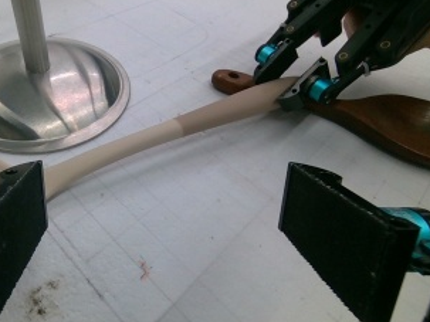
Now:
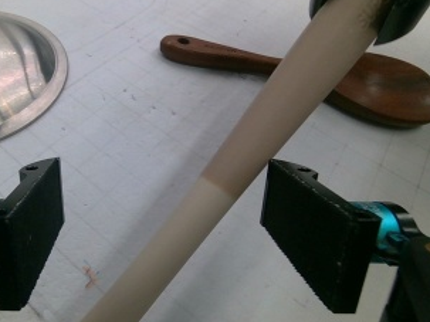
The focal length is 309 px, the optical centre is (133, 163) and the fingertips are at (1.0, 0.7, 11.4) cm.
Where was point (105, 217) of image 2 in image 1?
[159, 221]
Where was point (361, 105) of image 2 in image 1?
[401, 146]
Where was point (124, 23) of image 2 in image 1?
[179, 56]
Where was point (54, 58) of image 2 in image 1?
[119, 82]
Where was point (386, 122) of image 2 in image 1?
[428, 164]
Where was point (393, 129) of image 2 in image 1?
out of view
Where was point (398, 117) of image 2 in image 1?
out of view
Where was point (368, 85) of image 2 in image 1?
[410, 128]
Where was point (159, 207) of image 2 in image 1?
[206, 218]
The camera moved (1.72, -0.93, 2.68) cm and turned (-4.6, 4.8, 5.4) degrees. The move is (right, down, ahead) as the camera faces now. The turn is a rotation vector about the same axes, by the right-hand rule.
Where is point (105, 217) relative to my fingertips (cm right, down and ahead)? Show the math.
Same point in image 1: (159, 221)
Lens distortion: small
Corrected for the turn = (159, 221) rotated by (4.6, -4.8, -5.4) degrees = (137, 194)
Parallax in x = 137 - 105 = 32 px
Pixels from centre = 137 - 133 = 4 px
Depth = (focal length * move right - pixels from centre * move ahead) / parallax = (309 * 1.72 - 4 * 2.68) / 32 = (531.48 - 10.72) / 32 = 520.76 / 32 = 16.3 cm
Right of the camera = (x - centre x) * depth / focal length = (105 - 133) * 16.3 / 309 = -1.5 cm
Down from the camera = (y - centre y) * depth / focal length = (217 - 163) * 16.3 / 309 = 2.8 cm
Offset = (right, down, depth) - fingertips = (-1.5, 2.8, 16.3) - (1.0, 0.7, 11.4) = (-2.5, 2.1, 4.9) cm
Would the fingertips close on that exact spot? no
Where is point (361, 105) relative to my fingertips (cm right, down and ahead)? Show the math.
Same point in image 1: (401, 146)
Lens distortion: small
Corrected for the turn = (401, 146) rotated by (4.6, -4.8, -5.4) degrees = (357, 100)
Parallax in y = 100 - 105 = -5 px, too small to triangulate
Depth by eye ≈ 21.7 cm
Right of the camera ≈ 16.2 cm
Down from the camera ≈ -4.1 cm
Offset = (right, down, depth) - fingertips = (16.2, -4.1, 21.7) - (1.0, 0.7, 11.4) = (15.2, -4.8, 10.3) cm
Would the fingertips close on that exact spot? no
